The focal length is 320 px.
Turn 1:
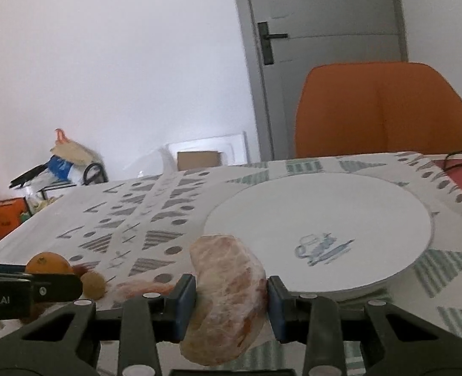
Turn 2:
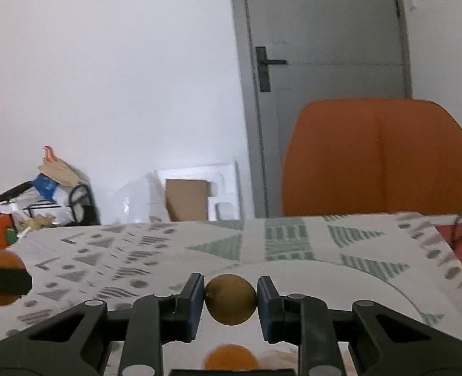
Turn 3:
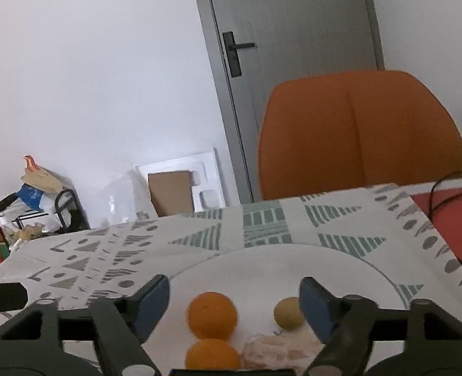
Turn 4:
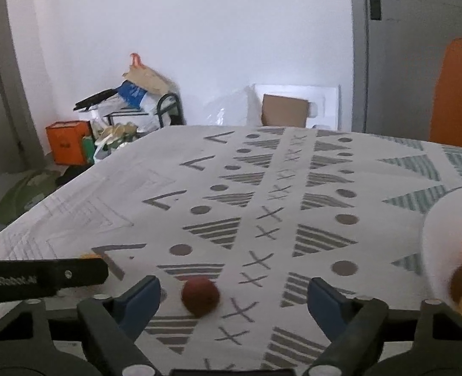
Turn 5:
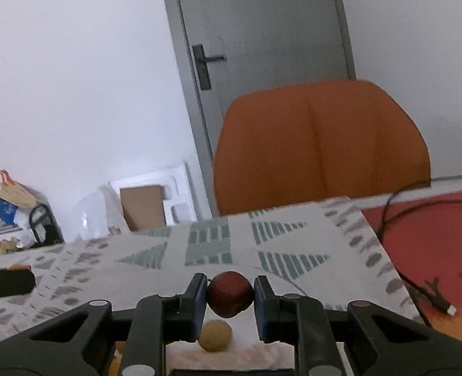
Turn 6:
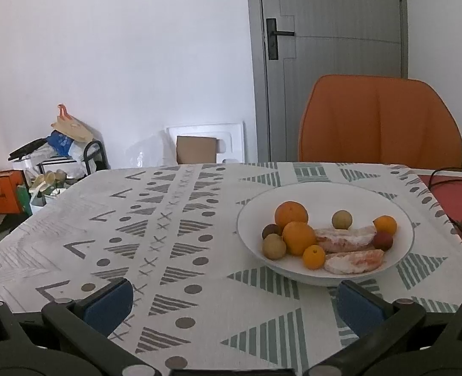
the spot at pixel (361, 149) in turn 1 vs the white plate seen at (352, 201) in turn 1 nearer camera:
the white plate seen at (352, 201) in turn 1
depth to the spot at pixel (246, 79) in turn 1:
1.64 metres
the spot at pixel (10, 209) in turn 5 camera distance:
1.56 metres
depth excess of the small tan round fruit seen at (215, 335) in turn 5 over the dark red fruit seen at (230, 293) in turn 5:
0.10 metres
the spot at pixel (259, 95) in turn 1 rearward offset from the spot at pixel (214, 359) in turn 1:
1.54 metres
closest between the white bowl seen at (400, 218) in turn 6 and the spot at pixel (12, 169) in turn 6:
the white bowl seen at (400, 218) in turn 6
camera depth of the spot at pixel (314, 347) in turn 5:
0.06 metres
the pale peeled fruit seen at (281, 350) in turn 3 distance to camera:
0.20 metres
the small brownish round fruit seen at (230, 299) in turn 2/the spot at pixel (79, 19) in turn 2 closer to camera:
the small brownish round fruit seen at (230, 299) in turn 2
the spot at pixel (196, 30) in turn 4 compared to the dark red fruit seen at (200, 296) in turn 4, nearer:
the dark red fruit seen at (200, 296) in turn 4
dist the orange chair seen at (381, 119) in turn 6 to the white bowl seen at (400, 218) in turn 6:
0.56 metres
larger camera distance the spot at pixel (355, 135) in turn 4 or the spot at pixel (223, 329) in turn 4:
the spot at pixel (355, 135) in turn 4
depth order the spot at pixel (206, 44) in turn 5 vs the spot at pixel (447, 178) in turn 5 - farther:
the spot at pixel (206, 44) in turn 5
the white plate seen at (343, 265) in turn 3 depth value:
0.25 metres
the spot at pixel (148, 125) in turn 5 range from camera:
1.61 metres
